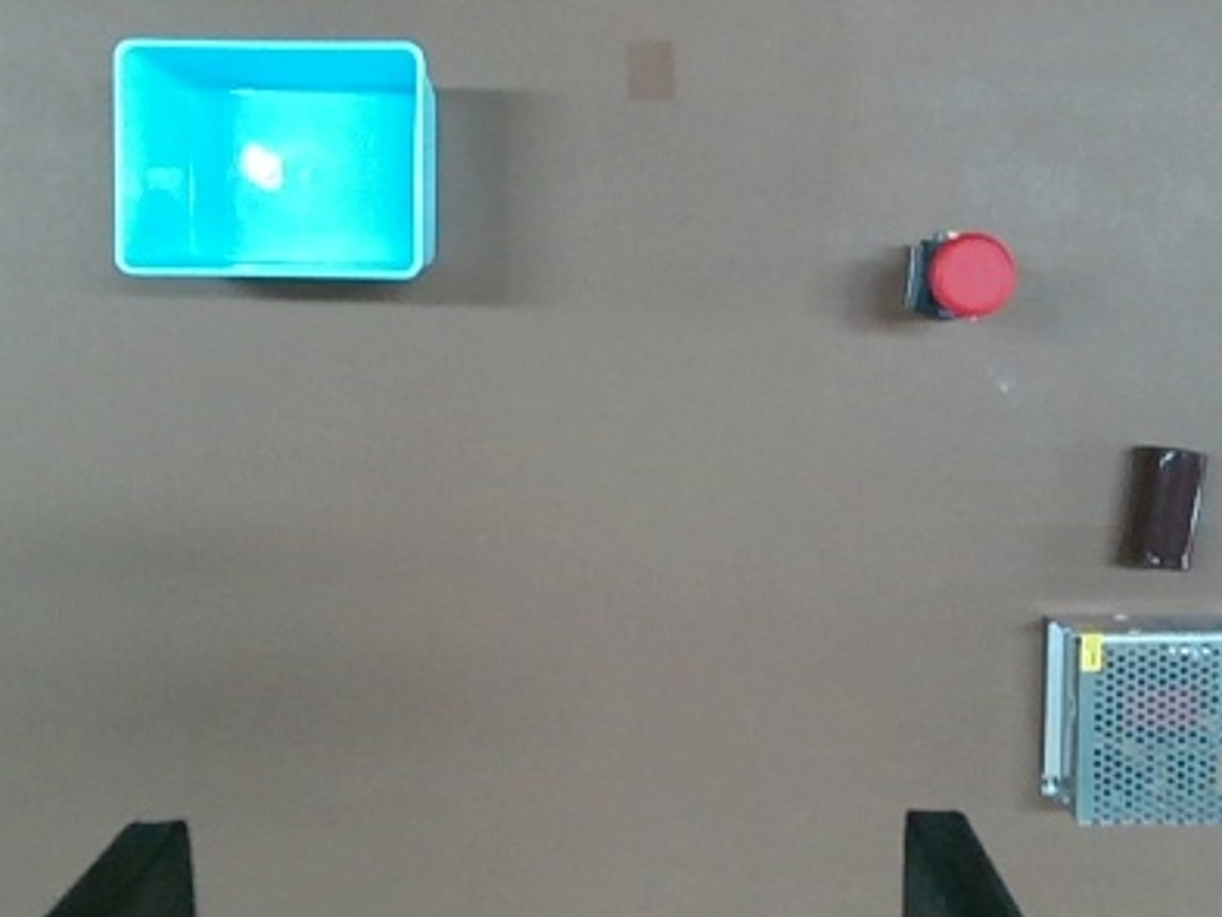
The breadth of the red button is about 3.9 cm.
Looking through the camera, the red button is about 54.1 cm away.
